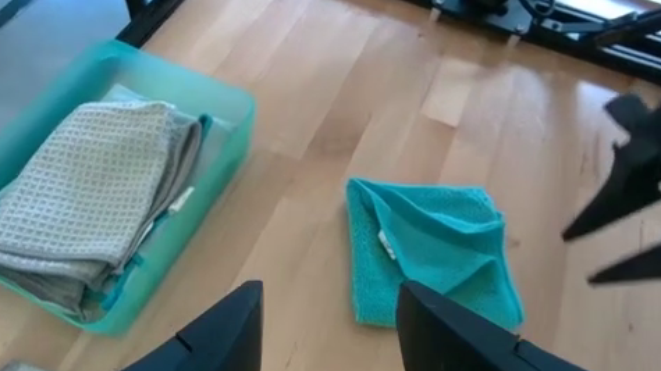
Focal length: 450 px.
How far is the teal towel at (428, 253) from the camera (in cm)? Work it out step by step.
Physical span ≈ 14.0 cm
Edges: (352, 251), (504, 255)
Span in the image = √((504 - 352)² + (255 - 251)²) = 152 px
Distance from the camera = focal length × physical span / span in the image = 450 × 14.0 / 152 = 41.4 cm
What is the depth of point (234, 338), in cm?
7.5
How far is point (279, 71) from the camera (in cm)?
53.6
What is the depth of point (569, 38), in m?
0.564
